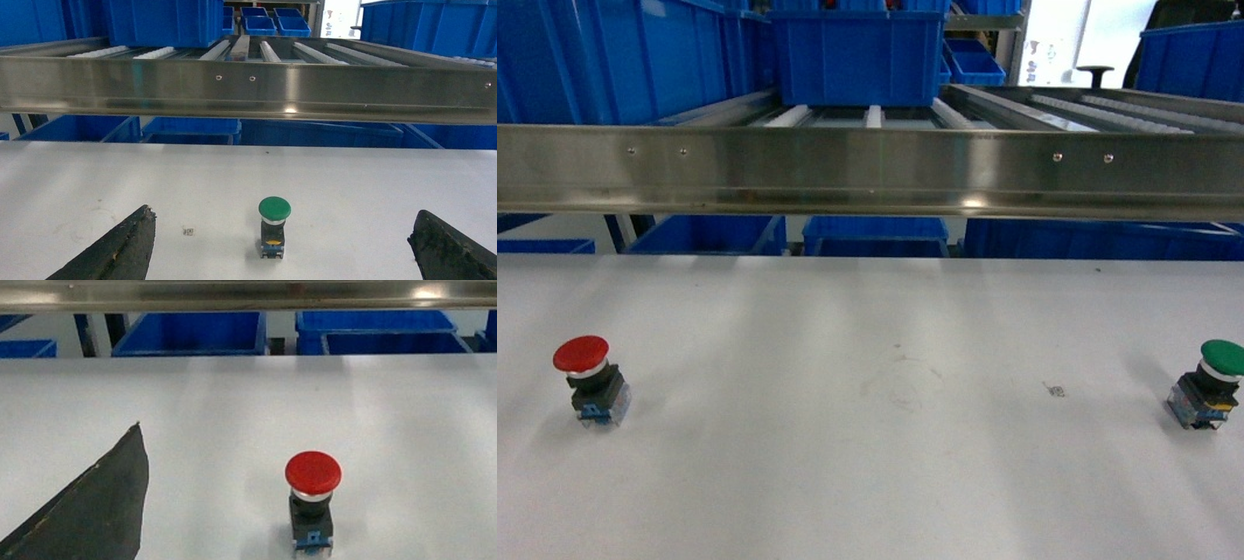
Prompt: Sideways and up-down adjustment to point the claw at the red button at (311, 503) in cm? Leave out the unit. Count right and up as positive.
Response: -0.3, -19.6

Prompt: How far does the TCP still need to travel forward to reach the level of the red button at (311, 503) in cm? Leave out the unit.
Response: 16.9

